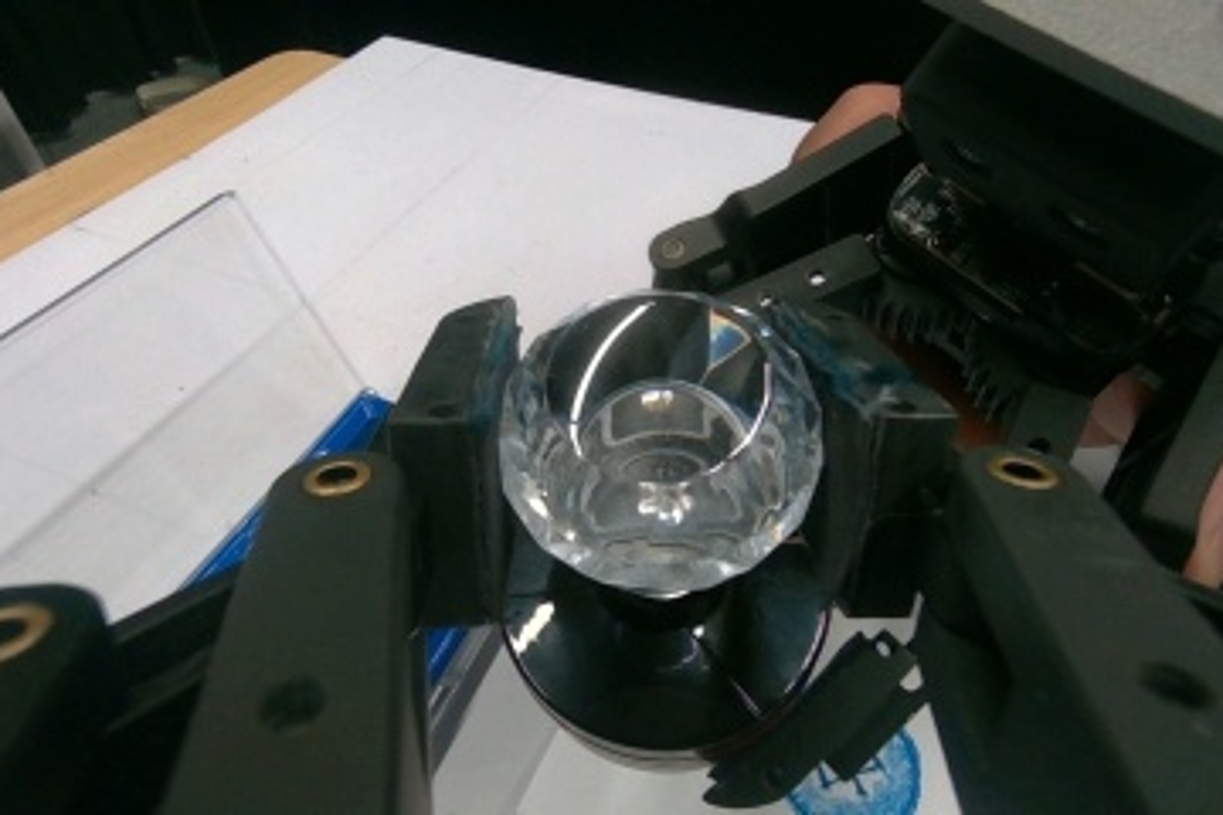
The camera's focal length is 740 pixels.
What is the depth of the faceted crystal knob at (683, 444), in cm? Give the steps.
True size ≈ 3.8 cm
Endpoints: (501, 444), (820, 444)
Size in the image = 820 − 501 = 319 px
Depth = focal length × true size / size in the image = 740 × 3.8 / 319 = 8.8 cm
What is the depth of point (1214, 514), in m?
0.115
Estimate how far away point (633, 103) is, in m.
0.490
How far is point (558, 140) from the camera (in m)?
0.450
